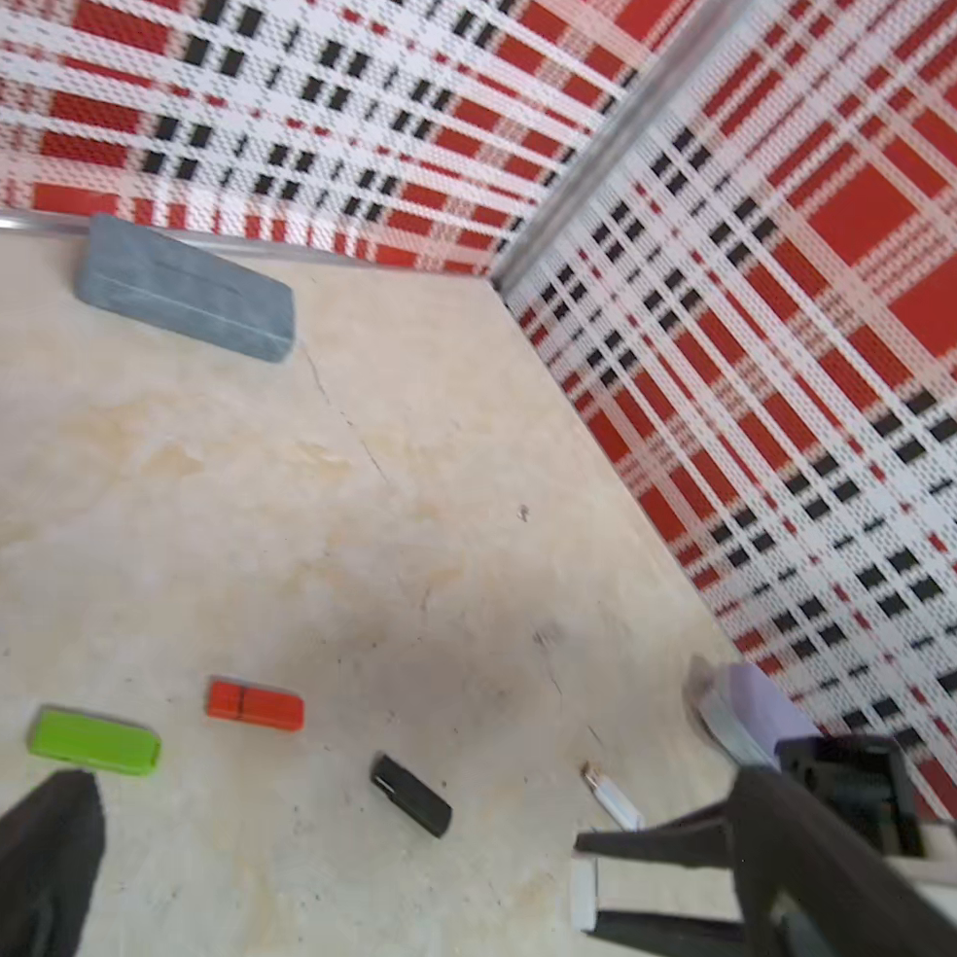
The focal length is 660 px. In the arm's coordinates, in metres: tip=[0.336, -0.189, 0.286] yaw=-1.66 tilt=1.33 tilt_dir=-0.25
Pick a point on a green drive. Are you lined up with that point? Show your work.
Green drive: at (94, 741)
Spot straight below the gripper: below the picture
Gap right in the picture ≈ -0.015 m
Gap up in the picture ≈ 0.099 m
Picture right, in the arm's axes = (cos(yaw), sin(yaw)) = (cos(-1.66), sin(-1.66)) = (-0.089, -0.996)
Picture up, in the arm's axes = (-sin(yaw), cos(yaw)) = (0.996, -0.089)
Move = gap right * picture right + gap up * picture up = -0.015 * (-0.089, -0.996) + 0.099 * (0.996, -0.089) = (0.100, 0.006) m
Target = tip + move = (0.336, -0.189) + (0.100, 0.006) = (0.436, -0.183) m
Length of the move = sqrt(0.100^2 + 0.006^2) = 0.100 m
Lined up (within 0.02 m)? 0.100 >= 0.02, so no
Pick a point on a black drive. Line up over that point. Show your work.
Black drive: at (411, 796)
Spot straight below the gripper: below the picture
Gap right in the picture ≈ 0.167 m
Gap up in the picture ≈ 0.110 m
Picture right, in the arm's axes = (cos(yaw), sin(yaw)) = (cos(-1.66), sin(-1.66)) = (-0.089, -0.996)
Picture up, in the arm's axes = (-sin(yaw), cos(yaw)) = (0.996, -0.089)
Move = gap right * picture right + gap up * picture up = 0.167 * (-0.089, -0.996) + 0.110 * (0.996, -0.089) = (0.095, -0.176) m
Target = tip + move = (0.336, -0.189) + (0.095, -0.176) = (0.431, -0.365) m
Length of the move = sqrt(0.095^2 + (-0.176)^2) = 0.200 m
Already lined up (within 0.02 m)? 0.200 >= 0.02, so no
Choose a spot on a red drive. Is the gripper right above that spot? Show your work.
Red drive: at (255, 705)
Spot straight below the gripper: below the picture
Gap right in the picture ≈ 0.062 m
Gap up in the picture ≈ 0.136 m
Picture right, in the arm's axes = (cos(yaw), sin(yaw)) = (cos(-1.66), sin(-1.66)) = (-0.089, -0.996)
Picture up, in the arm's axes = (-sin(yaw), cos(yaw)) = (0.996, -0.089)
Move = gap right * picture right + gap up * picture up = 0.062 * (-0.089, -0.996) + 0.136 * (0.996, -0.089) = (0.130, -0.074) m
Target = tip + move = (0.336, -0.189) + (0.130, -0.074) = (0.466, -0.263) m
Length of the move = sqrt(0.130^2 + (-0.074)^2) = 0.150 m
Lined up (within 0.02 m)? 0.150 >= 0.02, so no
